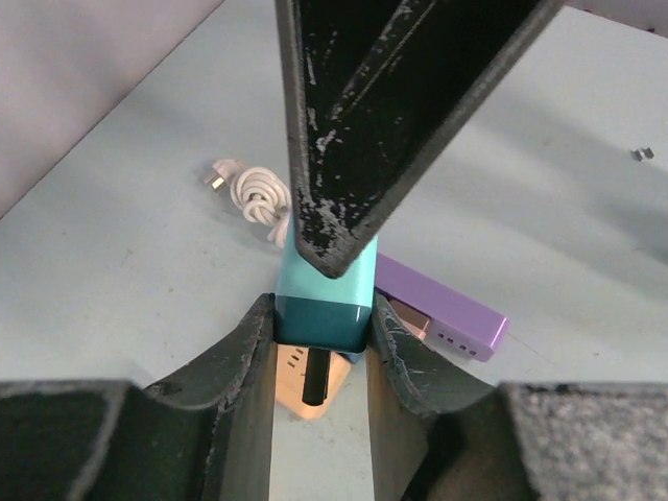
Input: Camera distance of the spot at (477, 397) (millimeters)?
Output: 69 millimeters.
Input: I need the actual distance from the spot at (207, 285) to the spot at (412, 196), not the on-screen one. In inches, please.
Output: 9.5 inches.
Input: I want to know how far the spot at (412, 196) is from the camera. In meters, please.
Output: 0.491 meters.
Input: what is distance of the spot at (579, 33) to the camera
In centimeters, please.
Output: 55.8 centimeters.
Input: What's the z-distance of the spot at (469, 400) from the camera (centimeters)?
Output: 6.9 centimeters.
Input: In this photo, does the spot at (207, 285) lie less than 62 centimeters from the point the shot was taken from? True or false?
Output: True.
